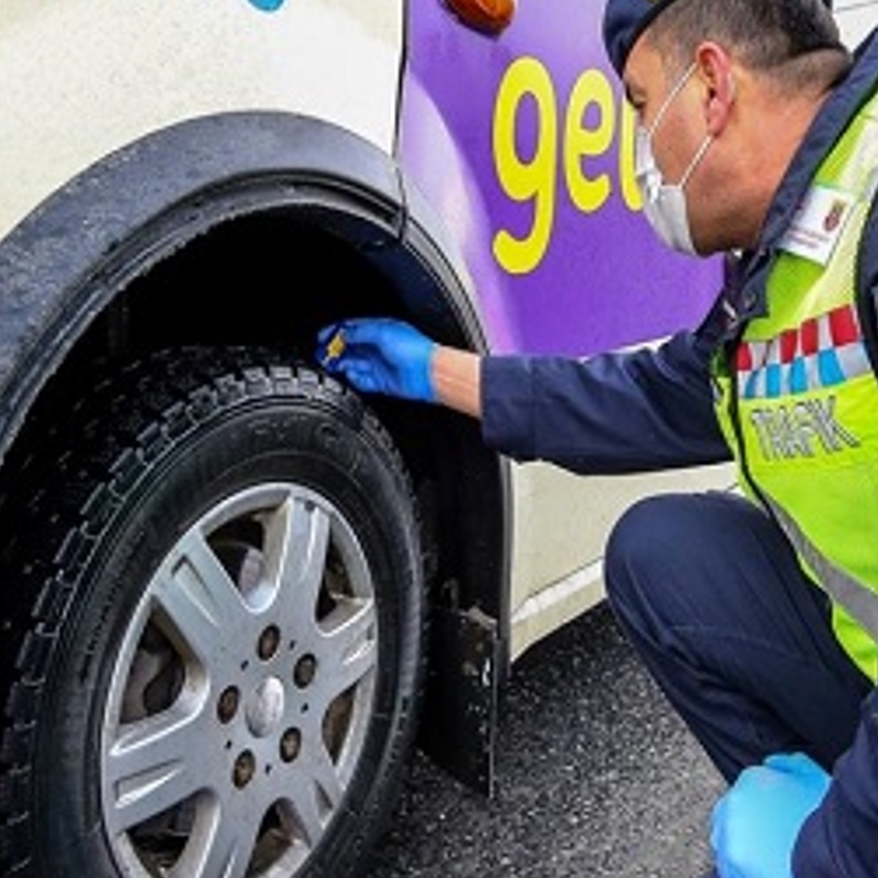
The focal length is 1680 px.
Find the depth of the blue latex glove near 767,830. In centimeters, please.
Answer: 147 cm
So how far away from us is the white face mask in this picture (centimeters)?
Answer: 156 cm
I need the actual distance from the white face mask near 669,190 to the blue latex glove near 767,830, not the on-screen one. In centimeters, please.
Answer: 58 cm
